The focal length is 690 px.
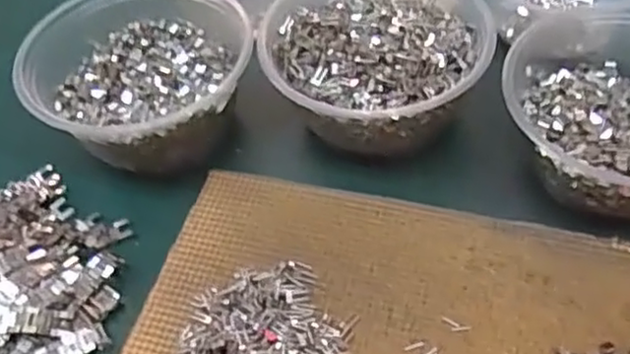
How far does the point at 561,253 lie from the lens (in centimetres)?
36.2

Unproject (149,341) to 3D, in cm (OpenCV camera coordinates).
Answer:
(-8.4, 8.3, 35.3)

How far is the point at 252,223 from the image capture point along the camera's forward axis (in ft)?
1.302

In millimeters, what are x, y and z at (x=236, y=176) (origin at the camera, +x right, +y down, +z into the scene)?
(-46, 0, 419)

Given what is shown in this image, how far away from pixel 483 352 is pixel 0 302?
0.243m

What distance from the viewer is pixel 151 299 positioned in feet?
1.214

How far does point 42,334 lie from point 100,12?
21.4 cm

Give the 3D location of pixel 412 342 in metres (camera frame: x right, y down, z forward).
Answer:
(0.049, 0.082, 0.338)

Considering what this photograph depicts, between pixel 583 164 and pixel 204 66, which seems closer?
pixel 583 164

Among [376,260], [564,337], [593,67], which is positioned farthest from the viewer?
[593,67]

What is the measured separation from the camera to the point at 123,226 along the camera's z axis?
0.414 metres

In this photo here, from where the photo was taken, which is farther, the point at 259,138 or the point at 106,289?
the point at 259,138

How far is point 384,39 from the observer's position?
400mm

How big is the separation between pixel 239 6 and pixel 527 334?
0.261 metres

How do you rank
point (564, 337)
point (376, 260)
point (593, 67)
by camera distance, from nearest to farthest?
point (564, 337) → point (376, 260) → point (593, 67)

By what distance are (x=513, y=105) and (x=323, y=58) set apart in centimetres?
11.3

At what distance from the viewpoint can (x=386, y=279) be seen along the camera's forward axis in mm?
364

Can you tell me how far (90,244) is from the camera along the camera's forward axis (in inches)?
15.74

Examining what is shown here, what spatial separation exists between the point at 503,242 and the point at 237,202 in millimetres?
153

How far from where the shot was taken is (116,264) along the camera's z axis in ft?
1.266

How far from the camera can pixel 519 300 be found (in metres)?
0.348

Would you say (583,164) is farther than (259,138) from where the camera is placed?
No

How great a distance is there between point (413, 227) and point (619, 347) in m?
0.122
